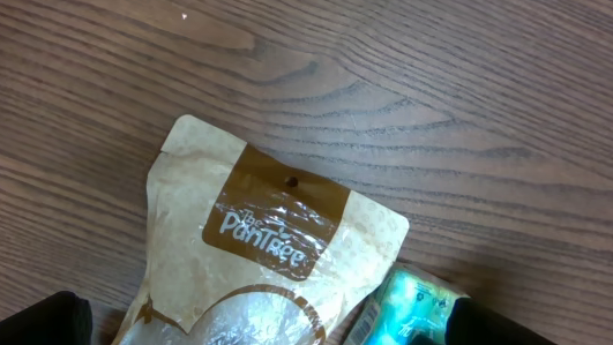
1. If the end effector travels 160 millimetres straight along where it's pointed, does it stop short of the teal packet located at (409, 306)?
No
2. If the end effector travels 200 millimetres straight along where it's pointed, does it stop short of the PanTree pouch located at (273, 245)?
No
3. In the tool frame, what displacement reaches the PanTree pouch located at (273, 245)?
4 millimetres to the right; 56 millimetres down; 108 millimetres forward
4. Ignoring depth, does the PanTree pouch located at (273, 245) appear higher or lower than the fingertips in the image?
Higher
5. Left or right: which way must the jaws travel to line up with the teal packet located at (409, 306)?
right
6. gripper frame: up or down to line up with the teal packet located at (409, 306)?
Down
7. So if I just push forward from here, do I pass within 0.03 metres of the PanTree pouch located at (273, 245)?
No
